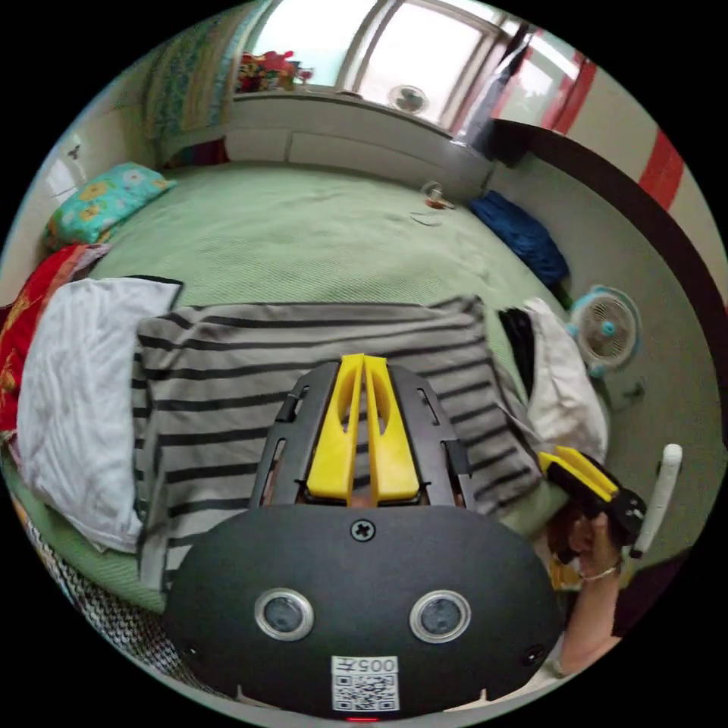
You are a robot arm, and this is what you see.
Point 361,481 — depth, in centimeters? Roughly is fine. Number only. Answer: 25
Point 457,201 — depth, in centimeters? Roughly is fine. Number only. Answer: 130
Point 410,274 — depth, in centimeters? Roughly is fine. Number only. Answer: 50
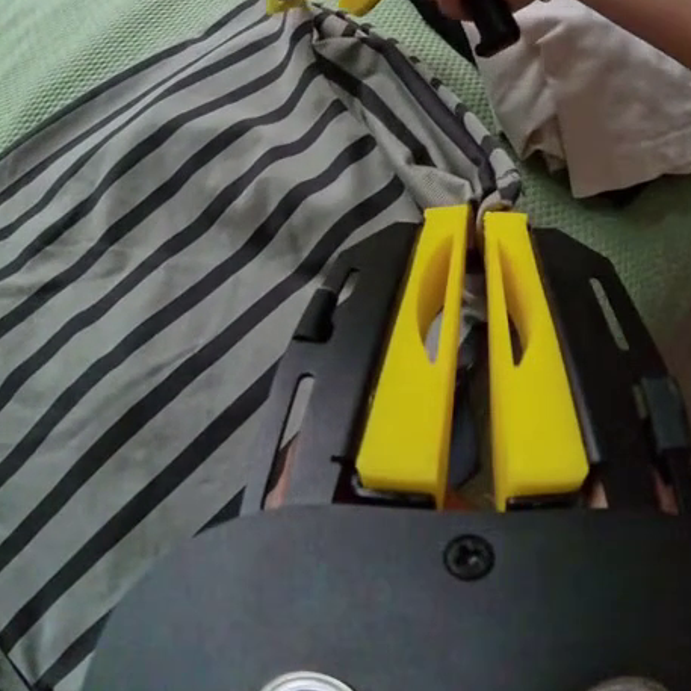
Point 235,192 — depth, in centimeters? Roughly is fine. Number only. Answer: 33
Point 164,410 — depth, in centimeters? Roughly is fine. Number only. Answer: 30
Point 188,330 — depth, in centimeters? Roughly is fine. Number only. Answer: 31
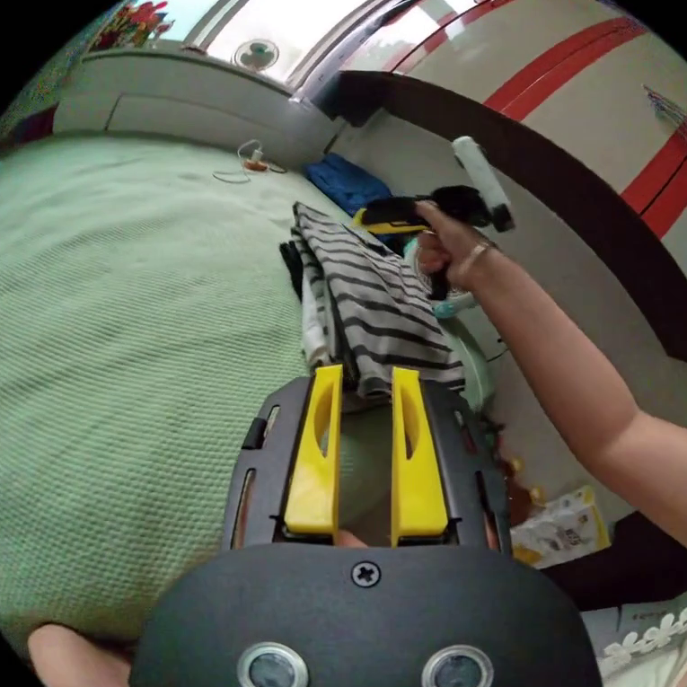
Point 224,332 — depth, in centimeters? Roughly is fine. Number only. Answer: 39
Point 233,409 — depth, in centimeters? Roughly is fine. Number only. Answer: 31
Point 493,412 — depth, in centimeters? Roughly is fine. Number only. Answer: 113
